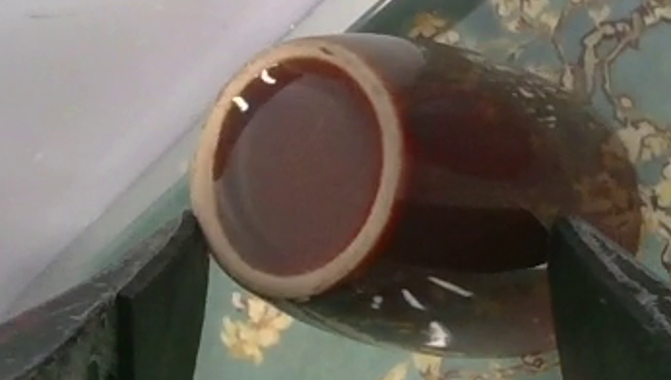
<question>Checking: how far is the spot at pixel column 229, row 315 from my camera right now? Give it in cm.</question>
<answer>I'd estimate 25.0cm.</answer>
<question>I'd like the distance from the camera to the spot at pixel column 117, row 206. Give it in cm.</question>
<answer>Roughly 29.0cm from the viewpoint.</answer>
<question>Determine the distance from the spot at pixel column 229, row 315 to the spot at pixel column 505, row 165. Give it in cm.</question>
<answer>My estimate is 13.7cm.</answer>
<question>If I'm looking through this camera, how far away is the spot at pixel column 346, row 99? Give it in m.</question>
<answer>It's about 0.126m away.</answer>
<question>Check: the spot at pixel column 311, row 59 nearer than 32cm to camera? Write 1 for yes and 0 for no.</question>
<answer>1</answer>
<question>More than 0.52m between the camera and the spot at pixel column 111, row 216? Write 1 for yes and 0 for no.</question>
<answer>0</answer>
